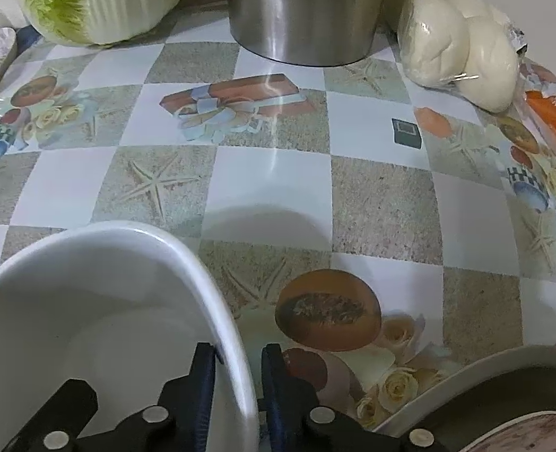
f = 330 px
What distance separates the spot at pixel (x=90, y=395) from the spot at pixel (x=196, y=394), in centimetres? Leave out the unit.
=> 6.2
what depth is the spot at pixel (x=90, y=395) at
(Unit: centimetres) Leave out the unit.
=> 10.4
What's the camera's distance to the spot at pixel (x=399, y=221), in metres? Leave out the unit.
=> 0.174
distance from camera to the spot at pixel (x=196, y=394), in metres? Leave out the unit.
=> 0.082
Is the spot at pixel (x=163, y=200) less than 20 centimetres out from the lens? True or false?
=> true
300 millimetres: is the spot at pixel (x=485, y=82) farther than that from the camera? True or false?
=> false
